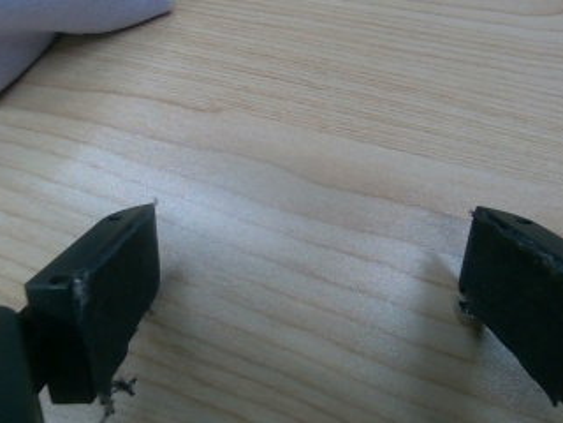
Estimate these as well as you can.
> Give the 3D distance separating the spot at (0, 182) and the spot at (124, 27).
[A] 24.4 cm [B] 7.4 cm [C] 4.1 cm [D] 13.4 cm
B
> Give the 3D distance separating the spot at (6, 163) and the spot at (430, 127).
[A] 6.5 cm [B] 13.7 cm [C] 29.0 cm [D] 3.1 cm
B
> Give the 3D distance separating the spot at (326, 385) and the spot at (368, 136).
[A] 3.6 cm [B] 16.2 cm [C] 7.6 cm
C
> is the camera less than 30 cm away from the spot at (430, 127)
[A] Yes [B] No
A
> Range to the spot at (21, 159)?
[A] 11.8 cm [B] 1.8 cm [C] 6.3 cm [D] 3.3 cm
A
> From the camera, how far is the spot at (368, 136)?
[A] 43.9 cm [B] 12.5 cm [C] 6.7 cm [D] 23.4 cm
B
